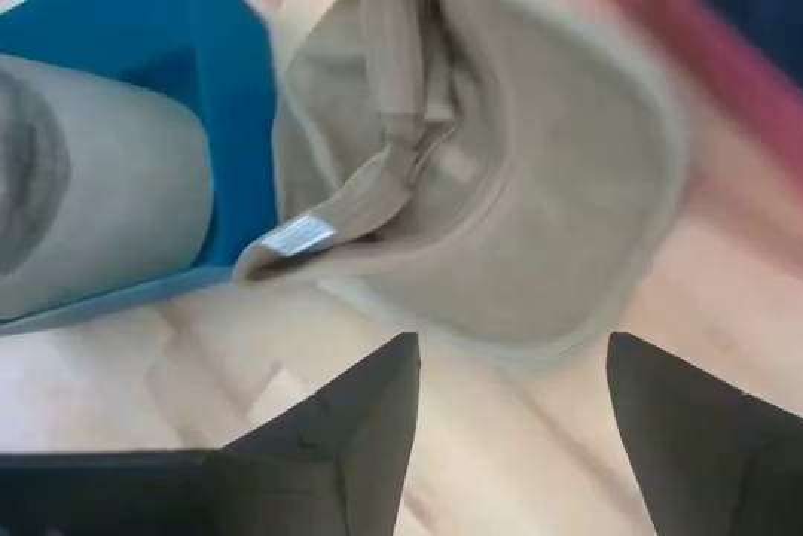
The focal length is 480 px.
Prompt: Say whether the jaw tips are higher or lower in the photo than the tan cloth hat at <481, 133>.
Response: In the photo, the jaw tips appear lower than the tan cloth hat at <481, 133>.

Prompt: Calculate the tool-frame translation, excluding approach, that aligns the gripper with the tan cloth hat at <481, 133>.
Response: Move 0.6 cm left and 3.4 cm up.

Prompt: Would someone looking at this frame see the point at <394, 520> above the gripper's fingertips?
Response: No.

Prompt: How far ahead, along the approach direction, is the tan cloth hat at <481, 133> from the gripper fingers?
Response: 17.2 cm or so.

